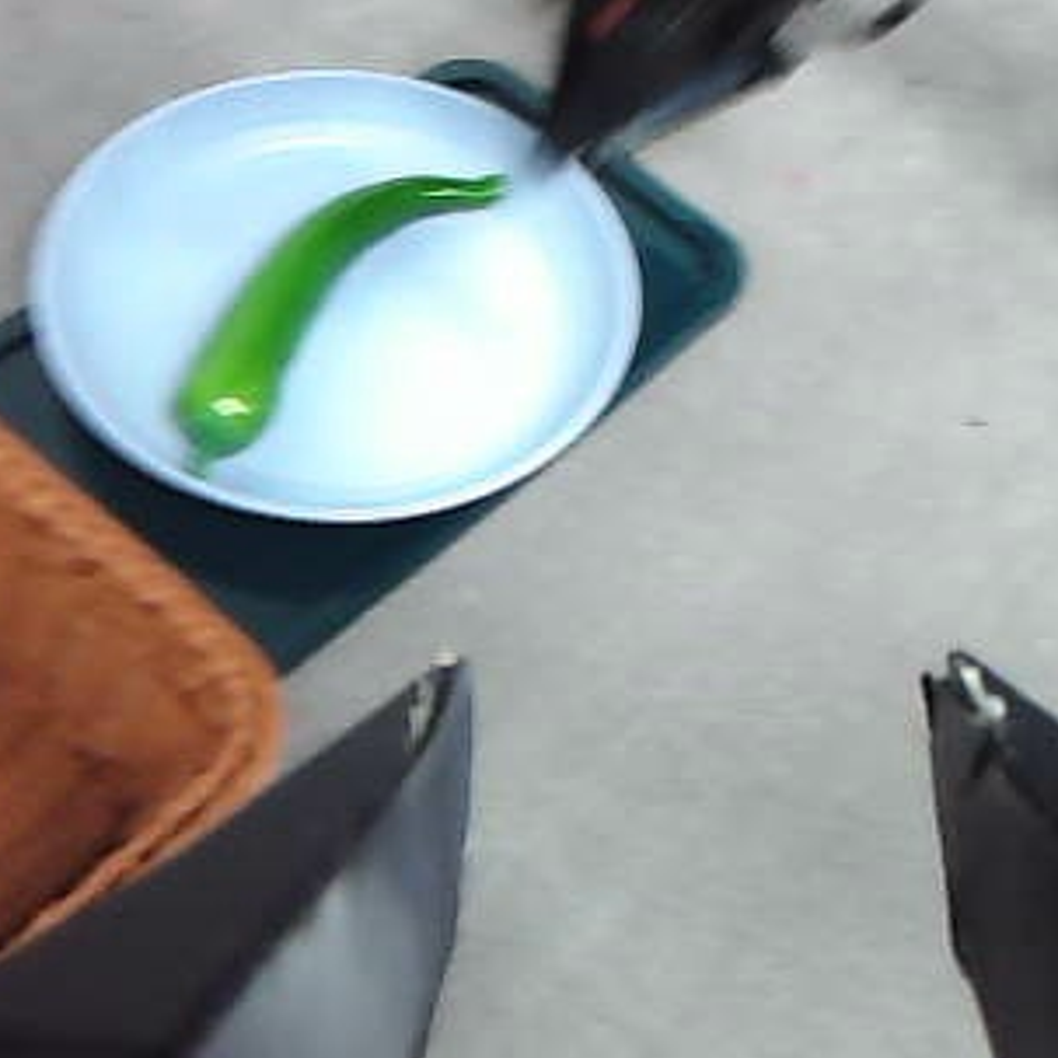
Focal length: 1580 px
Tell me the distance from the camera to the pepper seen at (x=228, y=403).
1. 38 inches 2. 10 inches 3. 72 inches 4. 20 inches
4.
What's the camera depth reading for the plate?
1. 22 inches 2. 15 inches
1.
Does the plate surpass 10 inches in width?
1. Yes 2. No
2.
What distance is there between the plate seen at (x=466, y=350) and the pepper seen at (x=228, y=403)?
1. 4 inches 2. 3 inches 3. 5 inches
1.
